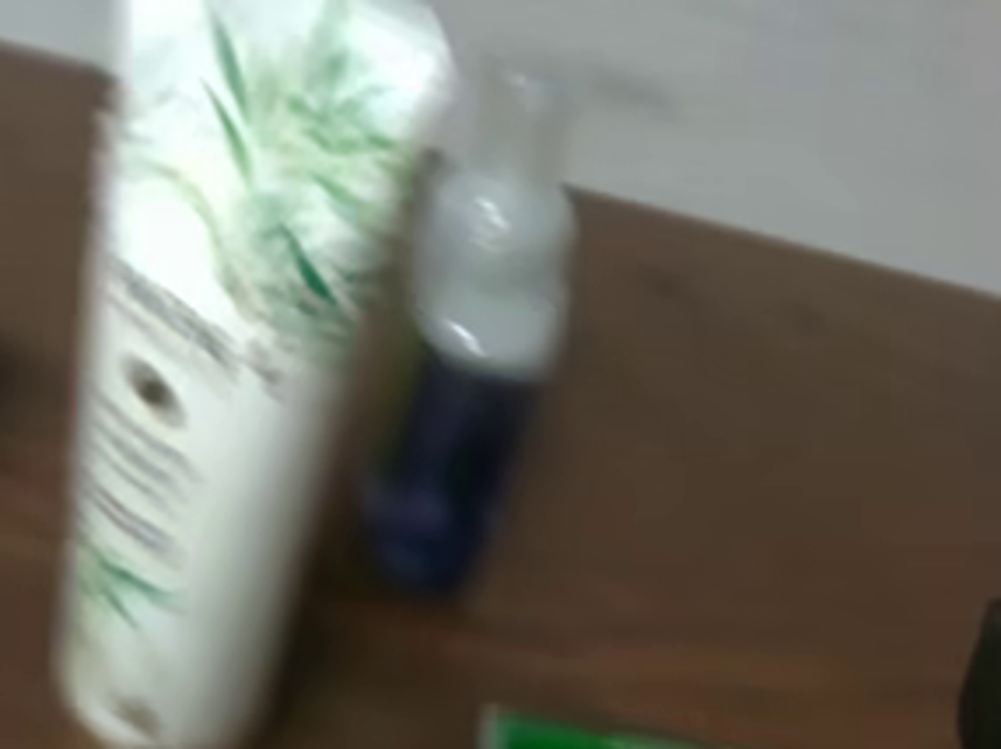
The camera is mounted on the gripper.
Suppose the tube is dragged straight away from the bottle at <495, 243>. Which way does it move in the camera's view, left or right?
left
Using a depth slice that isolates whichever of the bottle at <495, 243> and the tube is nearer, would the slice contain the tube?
yes
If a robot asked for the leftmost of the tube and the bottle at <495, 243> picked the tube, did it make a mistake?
no
